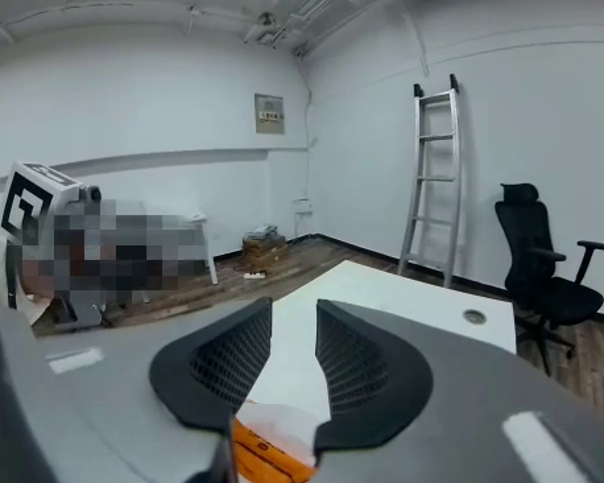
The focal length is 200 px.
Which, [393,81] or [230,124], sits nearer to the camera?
[393,81]

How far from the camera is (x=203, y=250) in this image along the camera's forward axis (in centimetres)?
218.5

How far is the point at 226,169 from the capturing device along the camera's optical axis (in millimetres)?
2070

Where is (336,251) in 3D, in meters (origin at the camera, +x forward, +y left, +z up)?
(2.504, -0.445, -0.131)

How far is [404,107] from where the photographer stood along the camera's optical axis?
1416 mm

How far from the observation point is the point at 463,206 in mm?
1313

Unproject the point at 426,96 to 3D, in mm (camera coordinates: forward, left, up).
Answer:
(1150, -1007, 1111)

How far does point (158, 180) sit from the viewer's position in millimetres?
1700

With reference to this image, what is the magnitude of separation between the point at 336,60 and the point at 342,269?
244.5cm

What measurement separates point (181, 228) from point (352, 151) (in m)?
1.921

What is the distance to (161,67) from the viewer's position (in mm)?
1252

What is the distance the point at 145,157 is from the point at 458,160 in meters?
2.754

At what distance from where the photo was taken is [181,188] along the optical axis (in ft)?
6.090

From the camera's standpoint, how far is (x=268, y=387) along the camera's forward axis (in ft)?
1.107

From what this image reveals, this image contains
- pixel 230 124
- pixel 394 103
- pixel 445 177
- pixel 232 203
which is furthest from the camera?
pixel 232 203

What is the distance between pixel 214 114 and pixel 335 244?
2.203 m

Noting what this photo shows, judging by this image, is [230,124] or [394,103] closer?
[394,103]

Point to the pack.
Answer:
[265, 457]
